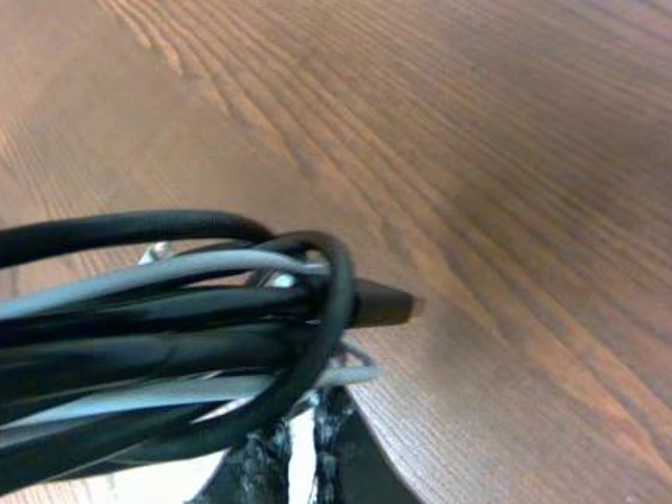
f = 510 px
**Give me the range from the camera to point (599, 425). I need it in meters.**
0.262

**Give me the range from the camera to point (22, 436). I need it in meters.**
0.079

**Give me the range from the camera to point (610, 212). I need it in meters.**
0.292

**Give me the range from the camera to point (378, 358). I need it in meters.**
0.305

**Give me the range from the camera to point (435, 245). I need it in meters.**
0.317

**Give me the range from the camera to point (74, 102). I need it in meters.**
0.475

